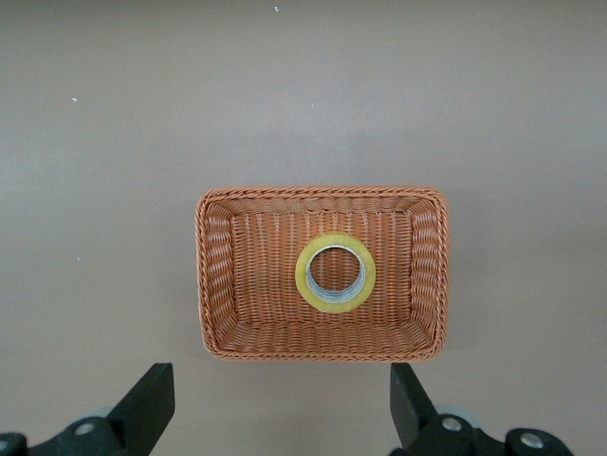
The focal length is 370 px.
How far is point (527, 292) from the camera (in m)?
0.56
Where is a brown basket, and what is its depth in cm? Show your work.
Location: (253, 232)
Opposite edges: (198, 274), (447, 274)
Size in pixels = 447 - 198 = 249 px
True size ≈ 33.8 cm
Depth = focal length · true size / size in pixels = 370 · 33.8 / 249 = 50.2 cm
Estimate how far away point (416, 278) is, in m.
0.54
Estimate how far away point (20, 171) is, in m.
0.57
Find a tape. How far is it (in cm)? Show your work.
Location: (334, 301)
Opposite edges: (335, 232), (335, 313)
Size in pixels = 313 - 232 = 81 px
True size ≈ 11.3 cm
Depth = focal length · true size / size in pixels = 370 · 11.3 / 81 = 51.6 cm
